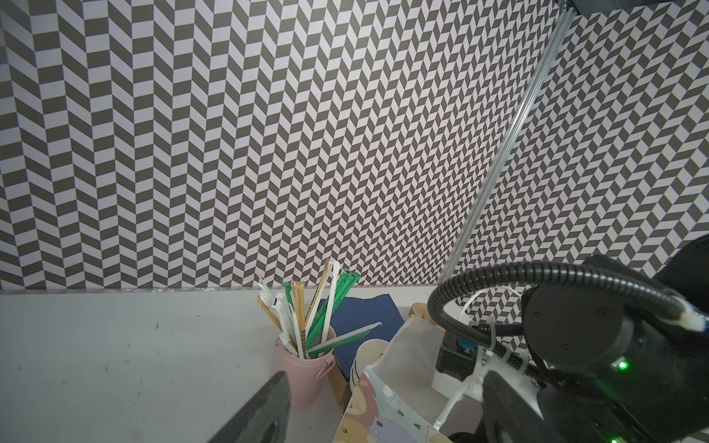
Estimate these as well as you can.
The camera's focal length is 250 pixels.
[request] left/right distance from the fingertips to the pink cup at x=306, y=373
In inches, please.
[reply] Left: 4.3 inches
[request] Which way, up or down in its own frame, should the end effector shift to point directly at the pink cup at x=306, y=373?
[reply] Down
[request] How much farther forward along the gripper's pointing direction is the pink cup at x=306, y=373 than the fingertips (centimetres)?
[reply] 20.1 centimetres
